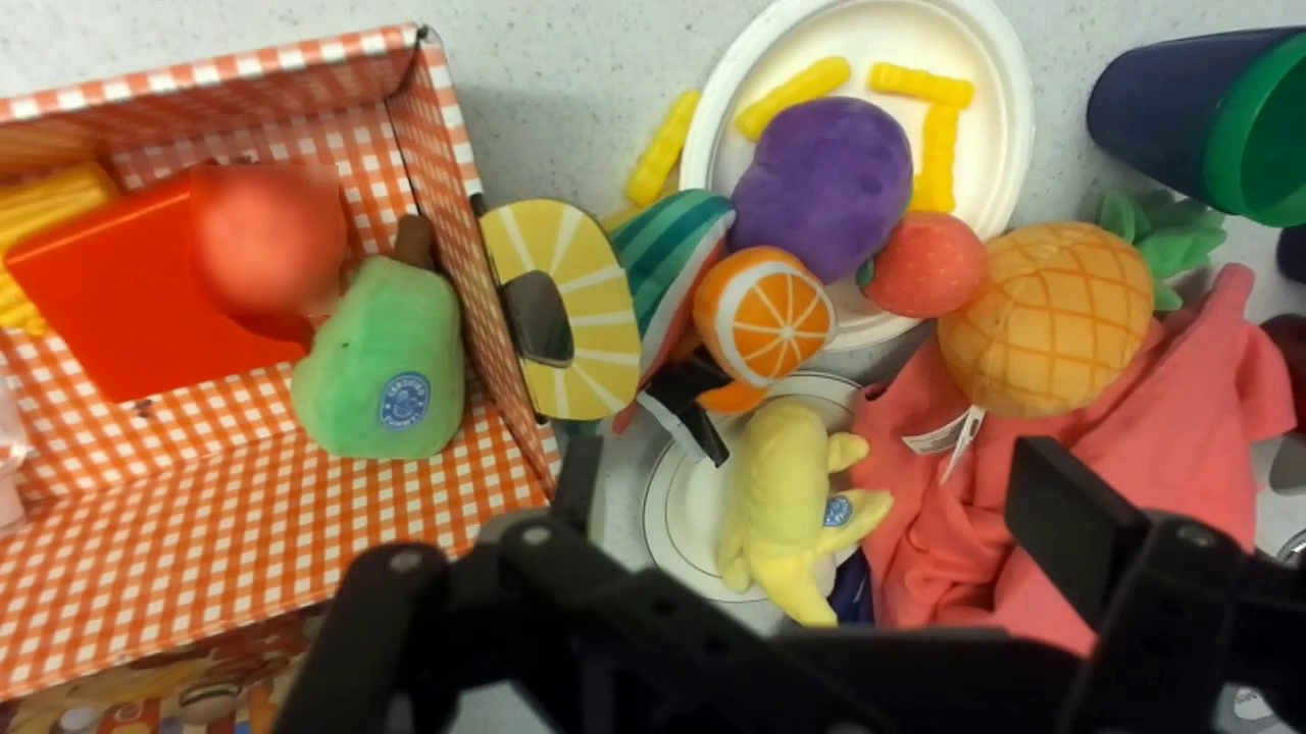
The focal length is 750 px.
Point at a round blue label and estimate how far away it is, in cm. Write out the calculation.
Pixel: (405, 401)
Endpoints: (400, 430), (410, 371)
Apparent span = sqrt((410 - 400)^2 + (430 - 371)^2) = 60 px
Actual span: about 2.4 cm
Distance = focal length * actual span / apparent span = 750 * 2.4 / 60 = 30.0 cm
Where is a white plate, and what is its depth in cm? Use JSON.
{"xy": [867, 36], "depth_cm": 32.8}
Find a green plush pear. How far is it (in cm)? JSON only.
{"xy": [383, 342], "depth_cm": 28.0}
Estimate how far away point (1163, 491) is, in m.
0.39
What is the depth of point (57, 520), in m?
0.32
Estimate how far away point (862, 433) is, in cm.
40.2
